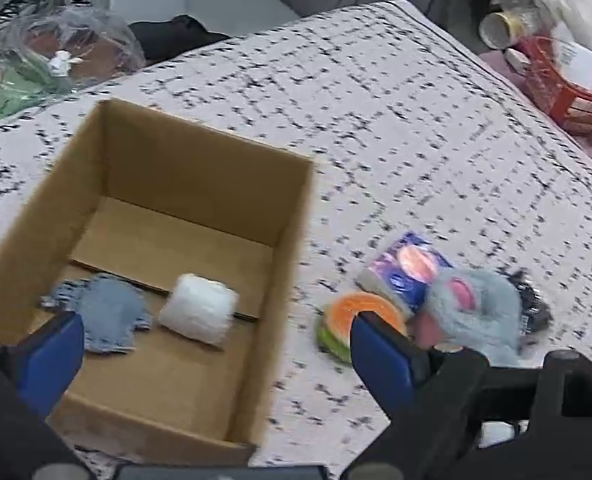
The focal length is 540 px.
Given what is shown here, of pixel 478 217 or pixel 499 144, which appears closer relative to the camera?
pixel 478 217

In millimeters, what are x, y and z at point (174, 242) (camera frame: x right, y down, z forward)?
(-88, 2, 388)

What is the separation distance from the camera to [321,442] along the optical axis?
1.073 ft

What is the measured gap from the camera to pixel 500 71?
29.17 inches

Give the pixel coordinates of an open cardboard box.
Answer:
[281, 216]

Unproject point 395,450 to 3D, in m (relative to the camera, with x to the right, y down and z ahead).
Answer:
(0.015, 0.030, 0.071)

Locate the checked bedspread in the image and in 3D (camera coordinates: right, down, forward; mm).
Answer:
(404,115), at (117, -129, 552)

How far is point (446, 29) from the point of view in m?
0.78

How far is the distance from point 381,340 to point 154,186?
11.60 inches

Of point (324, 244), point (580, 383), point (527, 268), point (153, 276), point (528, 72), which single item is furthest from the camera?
point (528, 72)

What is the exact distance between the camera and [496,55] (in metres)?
0.76

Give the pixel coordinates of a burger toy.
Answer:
(350, 314)

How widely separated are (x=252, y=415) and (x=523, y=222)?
381 mm

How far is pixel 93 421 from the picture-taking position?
0.756 feet

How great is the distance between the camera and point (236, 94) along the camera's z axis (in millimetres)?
501

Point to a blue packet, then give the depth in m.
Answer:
[408, 270], 0.409 m

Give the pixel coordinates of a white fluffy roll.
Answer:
(199, 308)

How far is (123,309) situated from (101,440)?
10.1 cm

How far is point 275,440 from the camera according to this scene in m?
0.32

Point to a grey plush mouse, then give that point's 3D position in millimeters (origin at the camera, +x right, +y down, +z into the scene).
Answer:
(477, 310), at (128, 50, 362)

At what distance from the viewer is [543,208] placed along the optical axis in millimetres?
536

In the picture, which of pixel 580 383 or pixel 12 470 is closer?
pixel 12 470

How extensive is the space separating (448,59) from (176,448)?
58.0 cm
